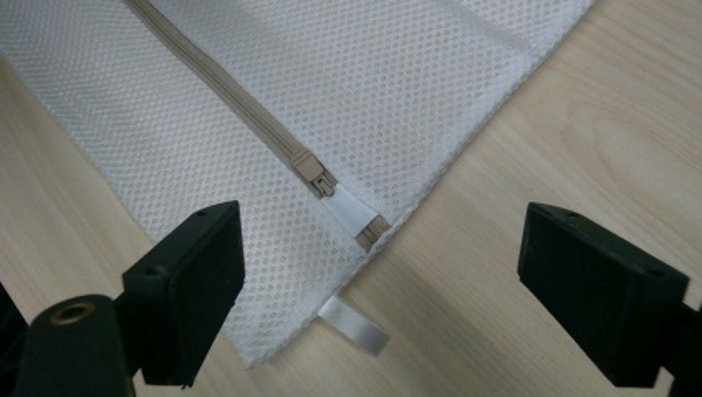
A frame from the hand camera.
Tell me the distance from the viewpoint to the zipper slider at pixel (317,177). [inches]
6.9 in
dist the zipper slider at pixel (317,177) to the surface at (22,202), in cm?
16.2 cm
